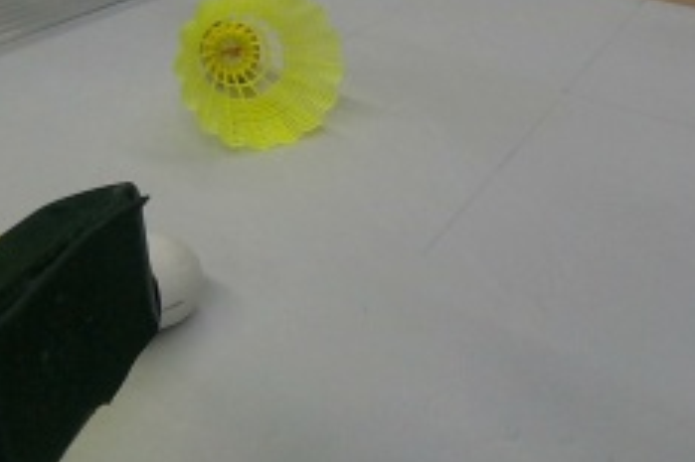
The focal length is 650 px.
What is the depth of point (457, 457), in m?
0.155
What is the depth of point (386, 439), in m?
0.158
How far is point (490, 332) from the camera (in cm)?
18.7
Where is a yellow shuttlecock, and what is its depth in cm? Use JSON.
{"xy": [258, 67], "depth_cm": 26.3}
